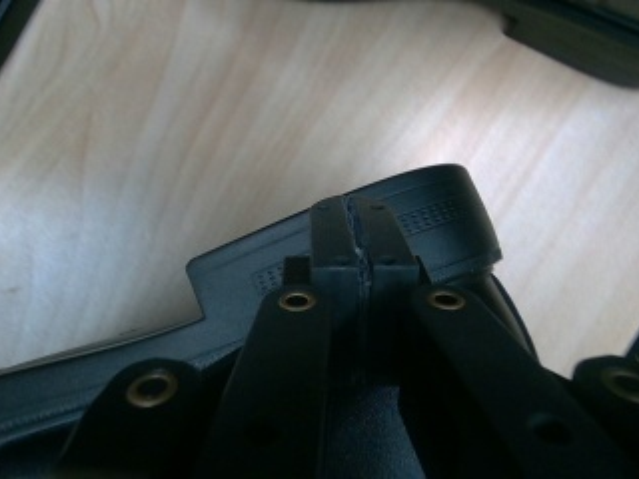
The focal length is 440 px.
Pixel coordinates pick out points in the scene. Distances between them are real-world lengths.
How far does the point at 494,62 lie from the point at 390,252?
5.69 inches

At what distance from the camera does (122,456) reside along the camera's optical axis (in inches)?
1.93

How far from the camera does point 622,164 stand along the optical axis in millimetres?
196

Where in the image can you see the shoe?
[432,200]

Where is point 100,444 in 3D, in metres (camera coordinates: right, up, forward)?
(-0.026, -0.024, 0.050)

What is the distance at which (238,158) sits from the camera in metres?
0.19

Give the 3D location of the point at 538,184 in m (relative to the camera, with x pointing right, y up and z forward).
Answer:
(0.098, 0.025, 0.194)

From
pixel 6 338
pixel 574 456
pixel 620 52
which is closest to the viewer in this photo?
pixel 574 456

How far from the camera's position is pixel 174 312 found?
7.47 inches

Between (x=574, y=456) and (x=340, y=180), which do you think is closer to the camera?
(x=574, y=456)

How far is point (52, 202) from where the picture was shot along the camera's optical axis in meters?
0.18

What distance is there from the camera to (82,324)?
0.617 ft

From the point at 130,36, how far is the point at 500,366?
192 mm

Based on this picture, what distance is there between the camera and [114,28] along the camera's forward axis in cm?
18.2

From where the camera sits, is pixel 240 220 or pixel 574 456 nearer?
pixel 574 456

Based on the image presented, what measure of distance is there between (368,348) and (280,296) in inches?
0.86

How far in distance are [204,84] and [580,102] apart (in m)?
0.17

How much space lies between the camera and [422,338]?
0.237 feet
